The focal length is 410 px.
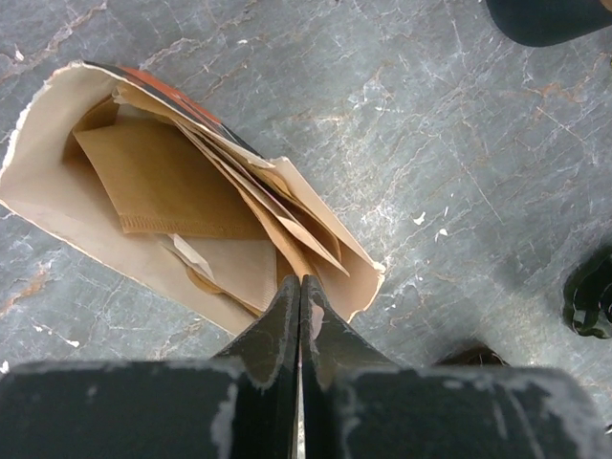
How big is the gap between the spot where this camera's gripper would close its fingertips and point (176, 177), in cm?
9.3

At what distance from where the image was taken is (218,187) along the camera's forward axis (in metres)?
0.223

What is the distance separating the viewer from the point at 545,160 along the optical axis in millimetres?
329

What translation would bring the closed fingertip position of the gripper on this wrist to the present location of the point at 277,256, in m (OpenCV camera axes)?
(-0.014, -0.004, 0.078)

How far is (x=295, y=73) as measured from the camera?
10.35 inches

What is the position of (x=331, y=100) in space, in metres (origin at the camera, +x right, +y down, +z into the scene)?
(0.017, -0.085, 0.274)

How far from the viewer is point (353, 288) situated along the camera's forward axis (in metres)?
0.181

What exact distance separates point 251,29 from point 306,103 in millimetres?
55

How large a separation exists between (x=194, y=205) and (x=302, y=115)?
112mm

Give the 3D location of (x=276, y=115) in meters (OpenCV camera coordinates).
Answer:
(-0.019, -0.074, 0.269)

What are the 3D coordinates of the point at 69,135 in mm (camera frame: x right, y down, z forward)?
(-100, -40, 173)

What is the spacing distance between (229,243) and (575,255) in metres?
0.328

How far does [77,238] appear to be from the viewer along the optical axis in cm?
14.2

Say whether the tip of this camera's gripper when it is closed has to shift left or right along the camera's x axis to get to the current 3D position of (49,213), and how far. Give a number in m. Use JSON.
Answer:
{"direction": "left", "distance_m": 0.086}

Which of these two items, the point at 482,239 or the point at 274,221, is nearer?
the point at 274,221

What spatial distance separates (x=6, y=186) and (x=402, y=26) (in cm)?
24.1

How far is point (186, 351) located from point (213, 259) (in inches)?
6.17

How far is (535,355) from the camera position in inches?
15.88

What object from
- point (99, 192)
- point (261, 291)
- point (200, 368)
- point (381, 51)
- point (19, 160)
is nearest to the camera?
point (200, 368)

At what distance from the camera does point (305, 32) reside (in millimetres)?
256

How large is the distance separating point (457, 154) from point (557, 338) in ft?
0.761

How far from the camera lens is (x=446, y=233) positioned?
0.330 m

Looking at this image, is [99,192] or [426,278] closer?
[99,192]

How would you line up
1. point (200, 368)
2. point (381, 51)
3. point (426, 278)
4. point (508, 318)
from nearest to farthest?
point (200, 368), point (381, 51), point (426, 278), point (508, 318)

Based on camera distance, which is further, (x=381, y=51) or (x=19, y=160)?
(x=381, y=51)

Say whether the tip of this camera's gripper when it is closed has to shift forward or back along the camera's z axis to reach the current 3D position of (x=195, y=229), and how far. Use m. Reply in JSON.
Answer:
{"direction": "forward", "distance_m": 0.036}

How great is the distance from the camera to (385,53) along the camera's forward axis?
0.272 metres
